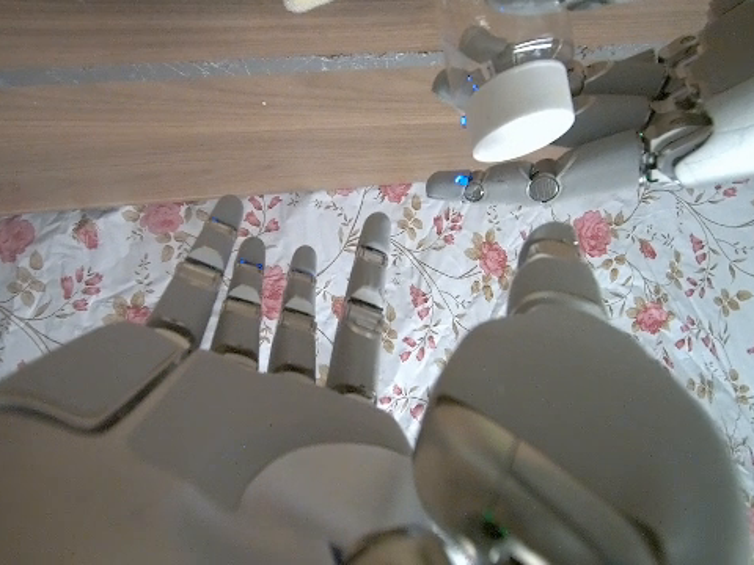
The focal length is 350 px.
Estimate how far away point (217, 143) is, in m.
0.394
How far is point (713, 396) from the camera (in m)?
0.649
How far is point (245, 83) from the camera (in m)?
0.312
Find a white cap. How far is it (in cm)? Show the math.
Pixel: (519, 110)
Endpoints: (510, 69), (528, 152)
Span in the image = √((528 − 510)² + (152 − 69)²) = 85 px
Physical span ≈ 3.1 cm
Depth = focal length × physical span / span in the image = 350 × 3.1 / 85 = 12.8 cm
